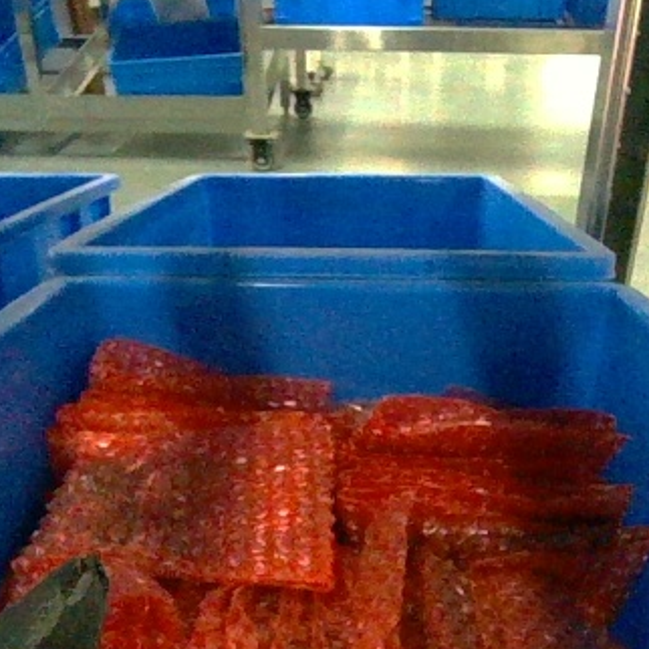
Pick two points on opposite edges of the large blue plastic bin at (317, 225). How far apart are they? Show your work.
Real size ~ 35.6 cm
Edges: (96, 223), (575, 228)
Size in pixels = sqrt((575 - 96)**2 + (228 - 223)**2) = 479 px
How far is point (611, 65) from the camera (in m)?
0.699
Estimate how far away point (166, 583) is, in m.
0.336
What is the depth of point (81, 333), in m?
0.482
